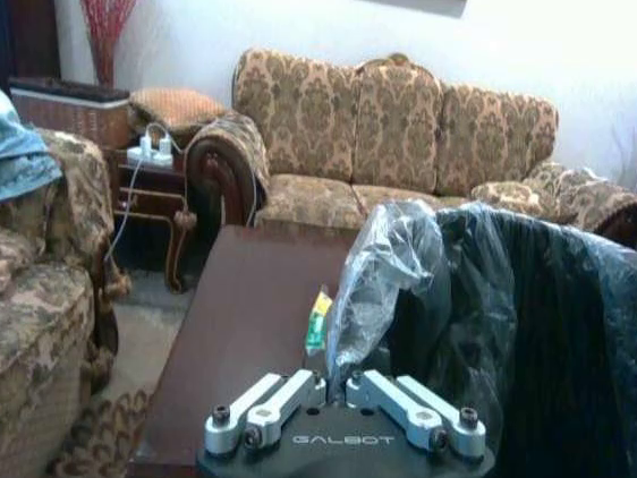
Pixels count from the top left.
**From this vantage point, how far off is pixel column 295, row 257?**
Close to 117.1 cm.

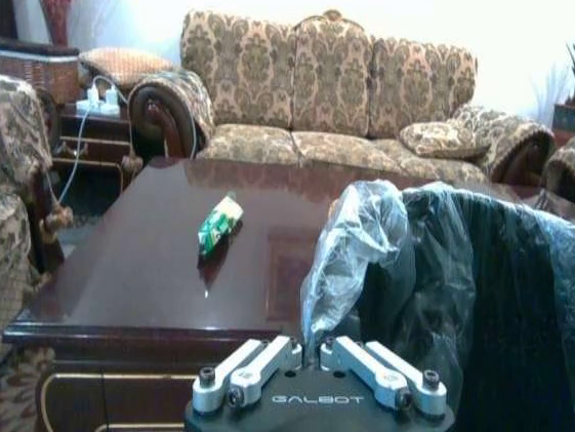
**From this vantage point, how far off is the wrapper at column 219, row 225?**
Close to 76.7 cm.

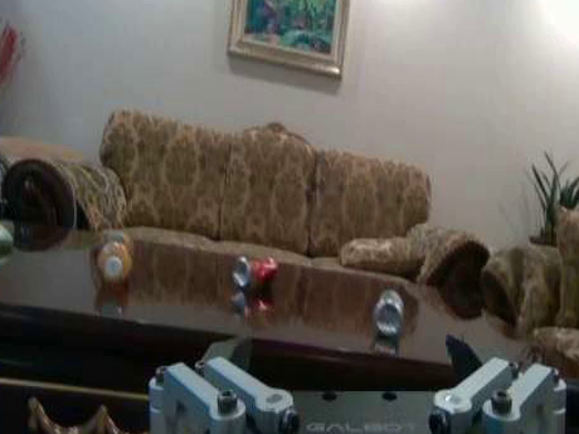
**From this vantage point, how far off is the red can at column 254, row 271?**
Close to 104.9 cm.

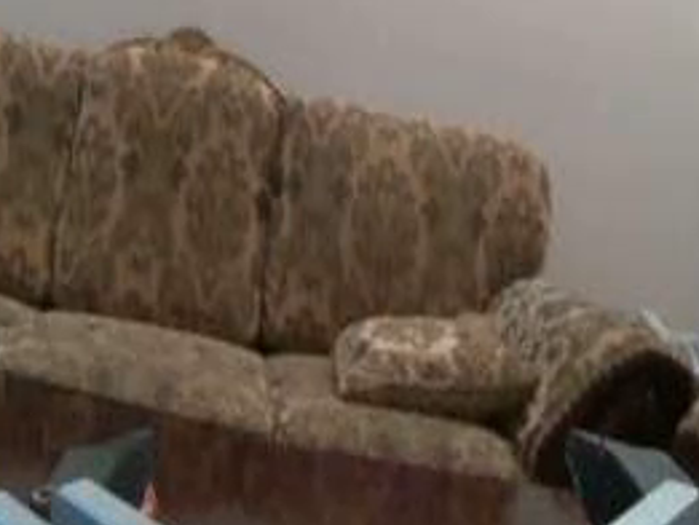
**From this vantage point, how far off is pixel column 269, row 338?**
Close to 226.0 cm.

